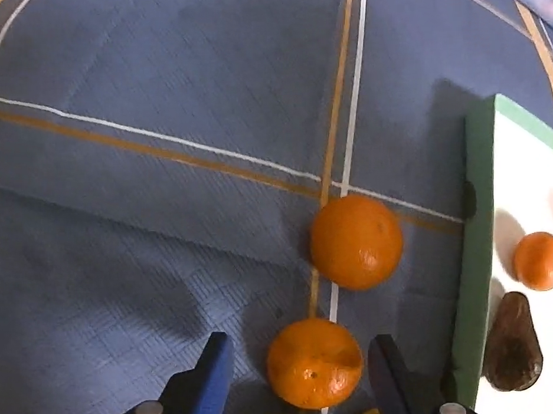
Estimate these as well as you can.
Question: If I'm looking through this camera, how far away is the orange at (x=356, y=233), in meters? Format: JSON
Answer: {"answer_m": 0.131}

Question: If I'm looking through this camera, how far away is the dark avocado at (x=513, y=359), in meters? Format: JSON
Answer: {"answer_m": 0.147}

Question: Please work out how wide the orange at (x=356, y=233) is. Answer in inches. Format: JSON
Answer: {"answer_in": 1.4}

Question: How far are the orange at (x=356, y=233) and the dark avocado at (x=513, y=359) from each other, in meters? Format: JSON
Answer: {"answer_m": 0.104}

